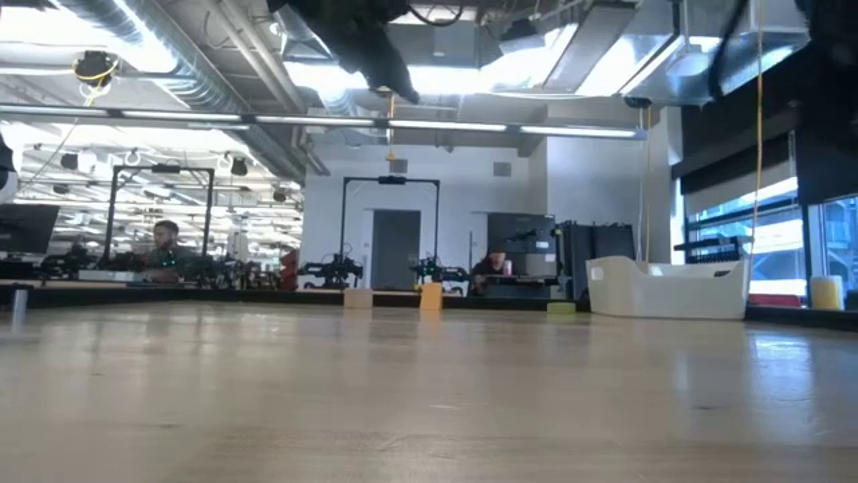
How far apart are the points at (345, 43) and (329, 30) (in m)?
0.07
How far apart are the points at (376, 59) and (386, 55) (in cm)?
1.4
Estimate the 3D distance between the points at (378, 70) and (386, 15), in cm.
8.9
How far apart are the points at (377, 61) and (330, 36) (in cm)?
7.0
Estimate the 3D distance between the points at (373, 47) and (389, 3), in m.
0.06
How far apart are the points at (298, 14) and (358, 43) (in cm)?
11.1
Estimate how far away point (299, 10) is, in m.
0.52
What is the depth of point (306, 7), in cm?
51.1
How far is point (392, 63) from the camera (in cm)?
49.5
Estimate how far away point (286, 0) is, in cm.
52.4
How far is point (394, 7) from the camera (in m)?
0.52
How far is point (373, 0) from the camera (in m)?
0.50
